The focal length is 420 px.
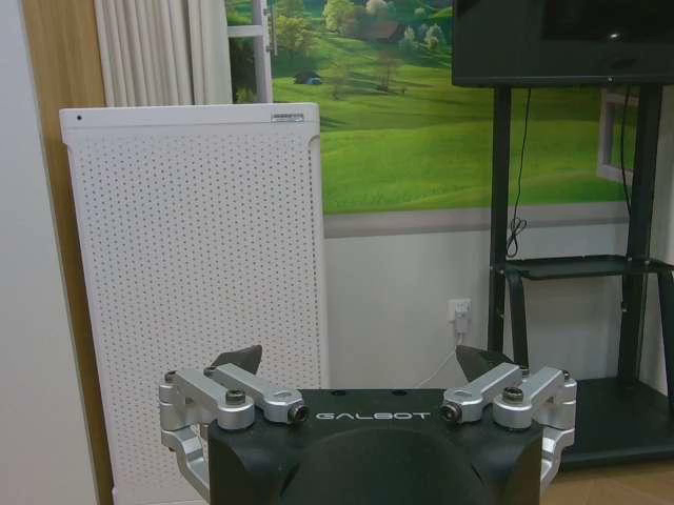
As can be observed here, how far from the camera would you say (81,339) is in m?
1.011

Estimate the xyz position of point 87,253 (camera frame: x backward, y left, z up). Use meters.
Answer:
(-0.933, 0.570, 0.010)

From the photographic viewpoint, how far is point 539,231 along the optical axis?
154.3 cm

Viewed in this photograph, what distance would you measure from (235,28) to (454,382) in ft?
4.945

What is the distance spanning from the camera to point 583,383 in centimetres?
157.8

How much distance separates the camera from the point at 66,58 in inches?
40.30

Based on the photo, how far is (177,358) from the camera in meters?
0.989

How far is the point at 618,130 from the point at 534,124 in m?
0.322

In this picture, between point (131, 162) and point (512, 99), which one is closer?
point (131, 162)

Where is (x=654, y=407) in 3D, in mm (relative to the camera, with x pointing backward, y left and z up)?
(-1404, -1085, -518)

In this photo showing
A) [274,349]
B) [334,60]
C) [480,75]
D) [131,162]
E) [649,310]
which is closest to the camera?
[131,162]

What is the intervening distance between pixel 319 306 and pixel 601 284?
122.2 cm

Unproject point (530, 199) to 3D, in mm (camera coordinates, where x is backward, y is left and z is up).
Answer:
(-1517, -706, 214)

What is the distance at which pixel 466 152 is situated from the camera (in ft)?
4.830

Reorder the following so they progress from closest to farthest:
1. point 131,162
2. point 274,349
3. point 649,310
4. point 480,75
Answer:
point 131,162, point 274,349, point 480,75, point 649,310

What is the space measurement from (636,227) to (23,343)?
1892 mm

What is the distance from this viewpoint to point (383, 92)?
142.0 centimetres

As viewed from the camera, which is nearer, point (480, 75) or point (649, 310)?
point (480, 75)

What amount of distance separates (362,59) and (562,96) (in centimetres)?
72.5

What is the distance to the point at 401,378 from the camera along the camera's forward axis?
1.610 m

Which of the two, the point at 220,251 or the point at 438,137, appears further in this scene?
the point at 438,137

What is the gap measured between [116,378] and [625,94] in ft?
6.094

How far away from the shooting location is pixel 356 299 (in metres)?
1.544
